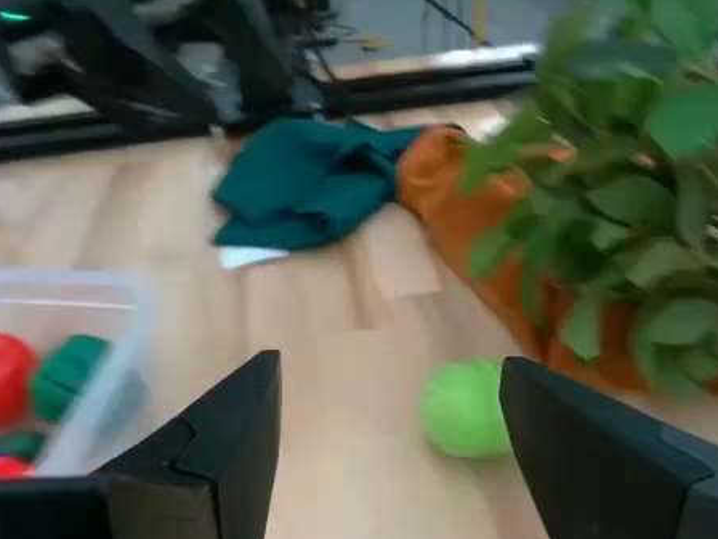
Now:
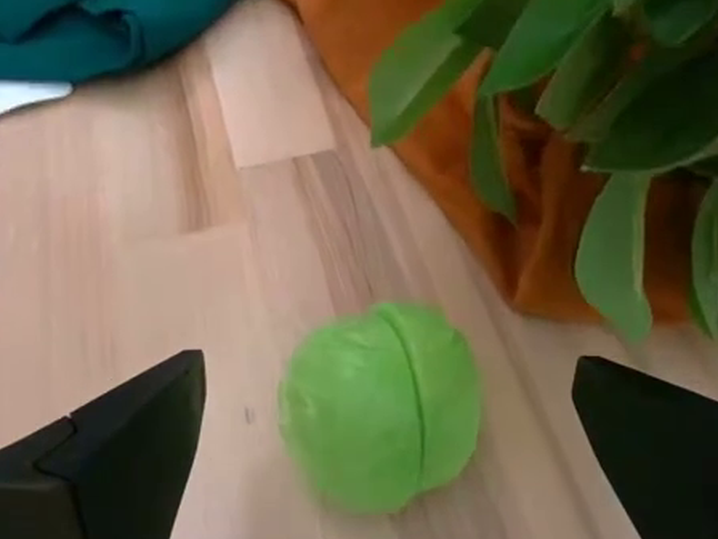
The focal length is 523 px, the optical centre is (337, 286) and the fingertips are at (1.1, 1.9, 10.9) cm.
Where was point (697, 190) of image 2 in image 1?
[634, 307]
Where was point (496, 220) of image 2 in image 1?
[537, 331]
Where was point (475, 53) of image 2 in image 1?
[517, 243]
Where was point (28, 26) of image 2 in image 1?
[264, 218]
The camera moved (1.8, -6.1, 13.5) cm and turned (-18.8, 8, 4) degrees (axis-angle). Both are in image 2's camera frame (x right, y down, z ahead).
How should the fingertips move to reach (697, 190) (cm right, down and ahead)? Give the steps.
Same point in image 1: (634, 307)
Lens distortion: small
Corrected for the turn = (634, 307) rotated by (18.8, -8, -4) degrees = (549, 117)
Shift in x = 549 - 697 = -148 px
Pixels from centre = 549 - 337 = 212 px
Depth = (focal length * move right - pixels from centre * move ahead) / shift = (523 * 1.8 - 212 * 13.5) / (-148) = (941.4 - 2862) / (-148) = -1920.6 / (-148) = 13.0 cm
Right of the camera ~ 9.1 cm
Down from the camera ~ -2.4 cm
Offset = (right, down, depth) - fingertips = (9.1, -2.4, 13.0) - (1.1, 1.9, 10.9) = (8.0, -4.3, 2.1) cm
If I closed now, would that point be between the fingertips? no
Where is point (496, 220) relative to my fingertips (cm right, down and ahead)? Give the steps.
Same point in image 1: (537, 331)
Lens distortion: small
Corrected for the turn = (537, 331) rotated by (18.8, -8, -4) degrees = (458, 147)
Shift in y = 147 - 220 = -73 px
Pixels from centre = 147 - 286 = -139 px
Depth = (focal length * move down - pixels from centre * move ahead) / shift = (523 * (-6.1) - (-139) * 13.5) / (-73) = (-3190.3 - (-1876.5)) / (-73) = -1313.8 / (-73) = 18.0 cm
Right of the camera = (x - centre x) * depth / focal length = (496 - 337) * 18.0 / 523 = 5.5 cm
Down from the camera = (y - centre y) * depth / focal length = (220 - 286) * 18.0 / 523 = -2.3 cm
Offset = (right, down, depth) - fingertips = (5.5, -2.3, 18.0) - (1.1, 1.9, 10.9) = (4.4, -4.2, 7.1) cm
If I closed now, would that point be between the fingertips? no
